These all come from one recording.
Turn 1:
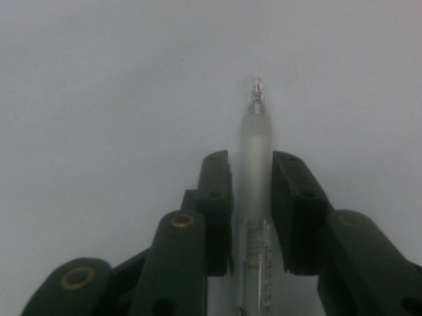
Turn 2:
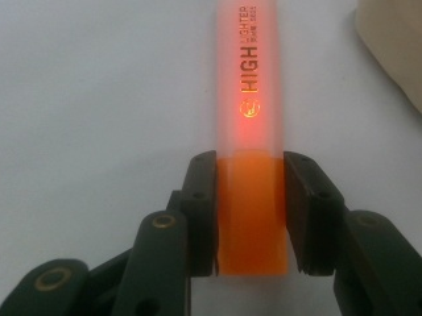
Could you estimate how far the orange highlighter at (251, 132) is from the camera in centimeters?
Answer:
Around 8.7 cm.
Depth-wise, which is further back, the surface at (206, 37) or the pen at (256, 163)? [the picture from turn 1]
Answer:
I think the surface at (206, 37).
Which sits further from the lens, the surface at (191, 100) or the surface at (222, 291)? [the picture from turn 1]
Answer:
The surface at (191, 100), by depth.
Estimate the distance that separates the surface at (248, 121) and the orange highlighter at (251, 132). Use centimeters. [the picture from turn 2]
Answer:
Estimated: 0.4 cm.
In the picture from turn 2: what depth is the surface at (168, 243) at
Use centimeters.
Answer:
That's 6.3 cm.
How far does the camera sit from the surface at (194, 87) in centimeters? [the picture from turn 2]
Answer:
Somewhere near 12.3 cm.
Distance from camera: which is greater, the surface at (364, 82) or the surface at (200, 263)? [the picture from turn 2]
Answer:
The farther one is the surface at (364, 82).
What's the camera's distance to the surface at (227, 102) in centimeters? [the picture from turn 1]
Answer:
It's about 11.7 cm away.
